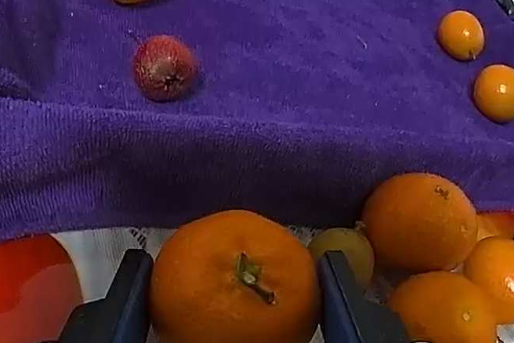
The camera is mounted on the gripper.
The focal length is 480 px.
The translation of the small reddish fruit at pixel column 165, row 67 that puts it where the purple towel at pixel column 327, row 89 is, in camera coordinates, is 6.8 cm right, 0.2 cm down and 5.3 cm forward.
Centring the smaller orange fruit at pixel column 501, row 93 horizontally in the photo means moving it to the left.
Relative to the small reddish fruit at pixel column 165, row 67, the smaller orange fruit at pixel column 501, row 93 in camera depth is farther.
